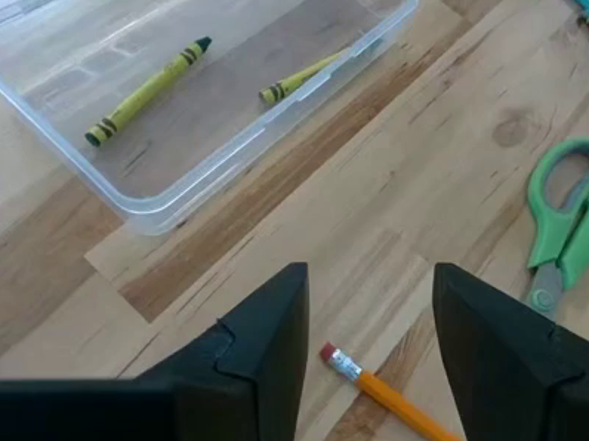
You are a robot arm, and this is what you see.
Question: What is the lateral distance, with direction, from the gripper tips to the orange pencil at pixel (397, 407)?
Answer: I'd say 1.7 centimetres to the right.

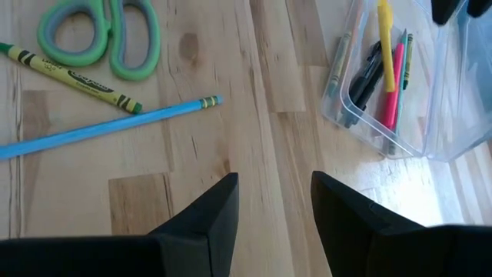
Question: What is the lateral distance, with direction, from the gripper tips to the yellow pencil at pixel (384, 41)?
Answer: I'd say 14.6 centimetres to the right.

